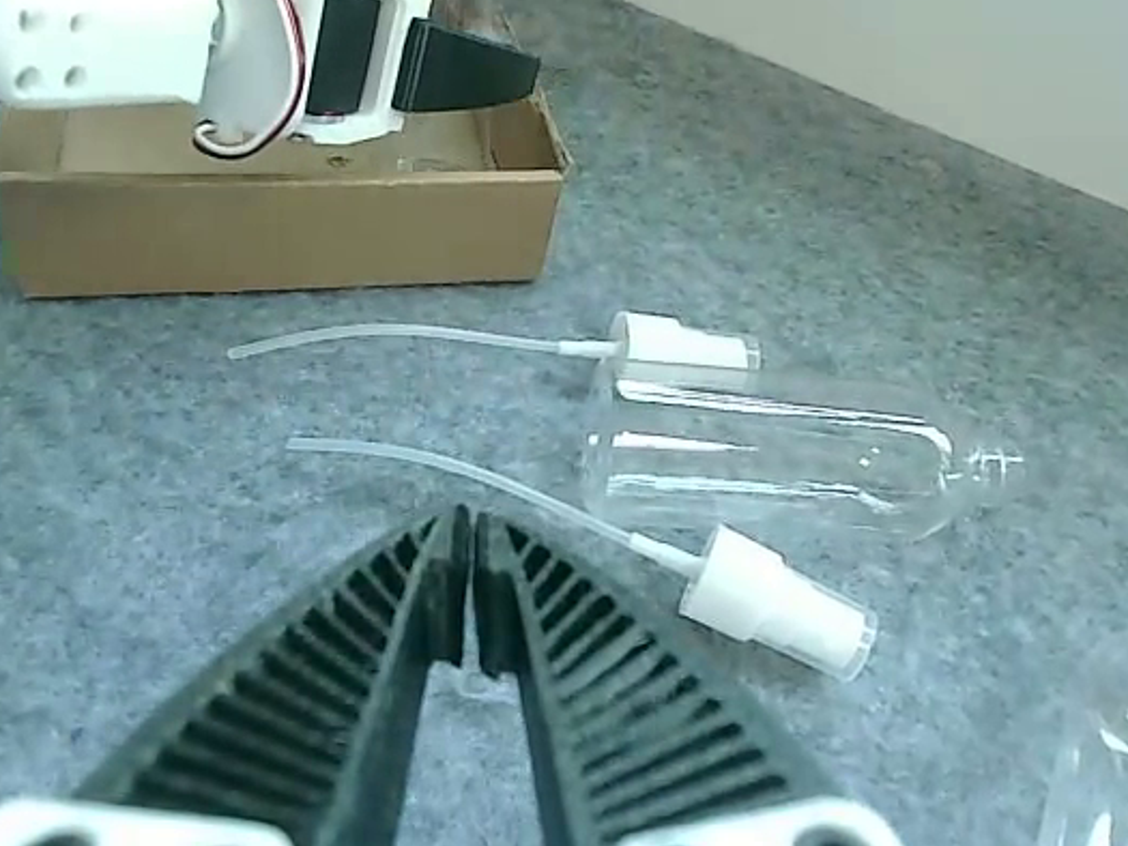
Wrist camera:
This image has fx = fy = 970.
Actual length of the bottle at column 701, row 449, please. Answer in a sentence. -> It's 13.0 cm long.
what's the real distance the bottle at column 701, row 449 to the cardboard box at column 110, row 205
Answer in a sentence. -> They're about 17.0 cm apart.
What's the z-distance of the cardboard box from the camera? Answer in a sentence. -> That's 25.1 cm.
